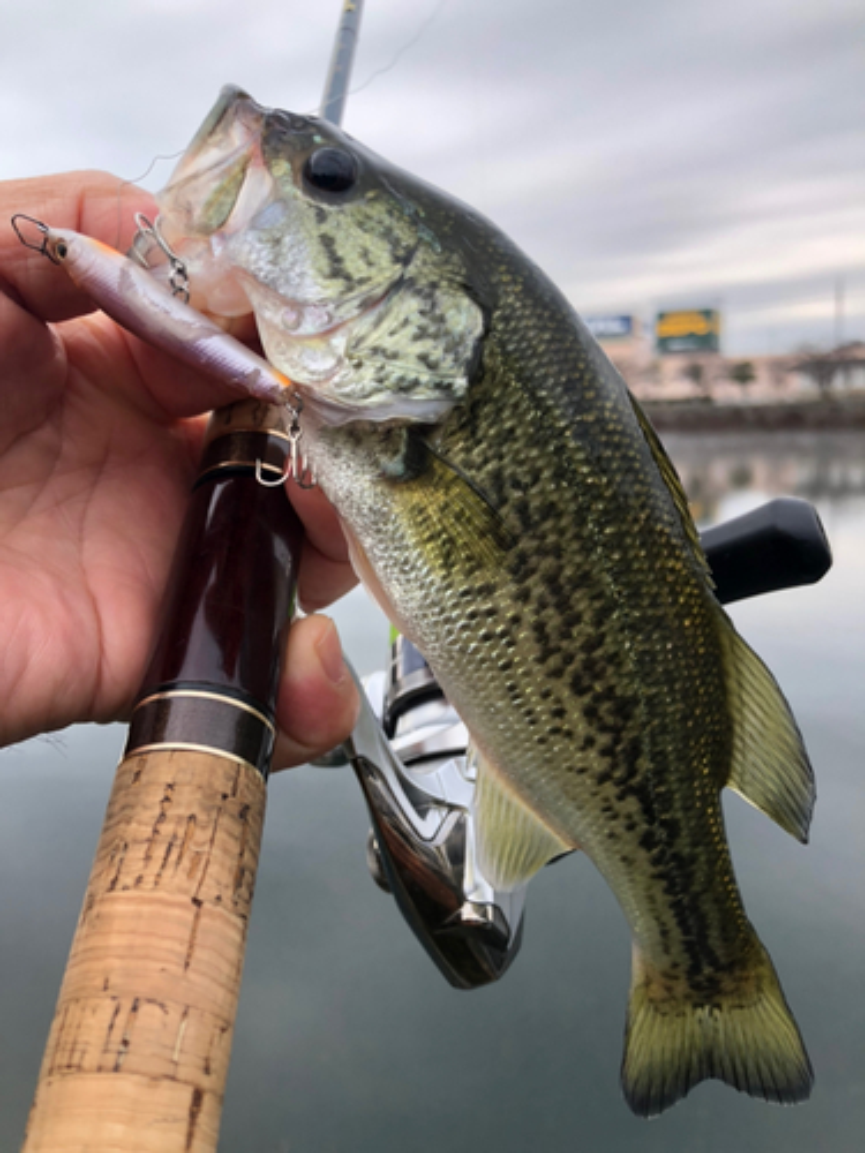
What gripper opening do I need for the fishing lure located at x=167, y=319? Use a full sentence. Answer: Width-wise, the fishing lure located at x=167, y=319 comes in at 1.4 cm.
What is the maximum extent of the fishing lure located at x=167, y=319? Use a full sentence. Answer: In real life, the fishing lure located at x=167, y=319 is about 7.5 cm long.
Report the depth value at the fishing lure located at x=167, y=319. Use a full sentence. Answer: Judging by eye, the fishing lure located at x=167, y=319 is 19.0 cm from the camera.
